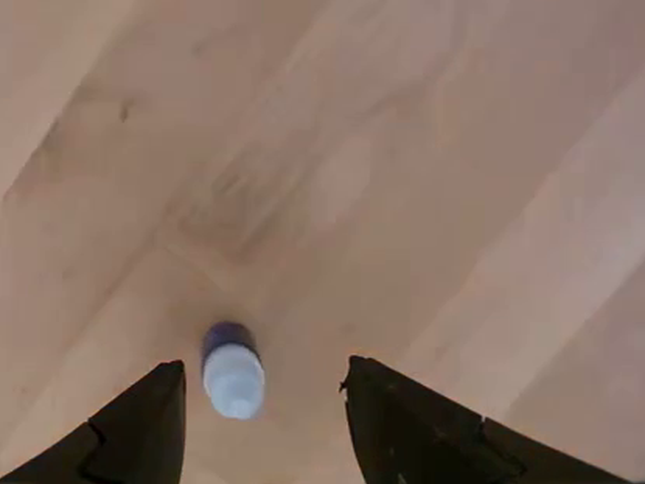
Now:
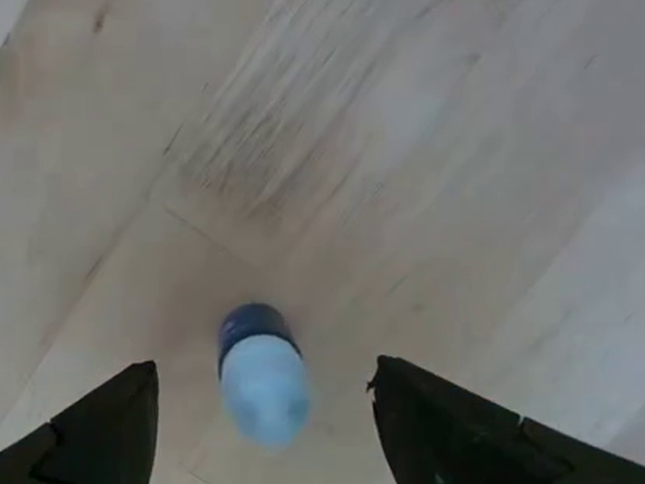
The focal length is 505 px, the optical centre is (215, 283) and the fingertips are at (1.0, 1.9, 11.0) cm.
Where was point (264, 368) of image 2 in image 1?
[235, 368]
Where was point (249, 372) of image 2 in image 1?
[223, 371]
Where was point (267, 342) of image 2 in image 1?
[236, 349]
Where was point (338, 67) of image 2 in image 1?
[299, 151]
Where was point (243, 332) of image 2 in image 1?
[219, 341]
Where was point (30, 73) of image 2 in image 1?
[71, 149]
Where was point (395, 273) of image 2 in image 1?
[334, 301]
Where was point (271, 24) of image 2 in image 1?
[252, 120]
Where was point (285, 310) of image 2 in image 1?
[251, 326]
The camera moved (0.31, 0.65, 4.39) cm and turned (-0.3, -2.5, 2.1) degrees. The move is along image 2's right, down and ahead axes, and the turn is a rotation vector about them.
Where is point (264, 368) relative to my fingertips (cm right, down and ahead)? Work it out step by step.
In image 1: (235, 368)
Lens distortion: small
Corrected for the turn = (235, 368) rotated by (0.3, 2.5, -2.1) degrees = (260, 364)
Parallax in x = 260 - 264 = -4 px, too small to triangulate
Estimated depth ≈ 9.8 cm
Right of the camera = (x - centre x) * depth / focal length = (264 - 215) * 9.8 / 505 = 1.0 cm
Down from the camera = (y - centre y) * depth / focal length = (368 - 283) * 9.8 / 505 = 1.6 cm
Offset = (right, down, depth) - fingertips = (1.0, 1.6, 9.8) - (1.0, 1.9, 11.0) = (0.0, -0.3, -1.2) cm
Would the fingertips close on that exact spot? yes
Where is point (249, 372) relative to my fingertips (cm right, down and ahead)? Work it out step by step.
In image 1: (223, 371)
Lens distortion: small
Corrected for the turn = (223, 371) rotated by (0.3, 2.5, -2.1) degrees = (248, 368)
Parallax in y = 368 - 372 = -4 px, too small to triangulate
Estimated depth ≈ 9.8 cm
Right of the camera = (x - centre x) * depth / focal length = (249 - 215) * 9.8 / 505 = 0.7 cm
Down from the camera = (y - centre y) * depth / focal length = (372 - 283) * 9.8 / 505 = 1.7 cm
Offset = (right, down, depth) - fingertips = (0.7, 1.7, 9.8) - (1.0, 1.9, 11.0) = (-0.3, -0.2, -1.2) cm
Would the fingertips close on that exact spot? yes
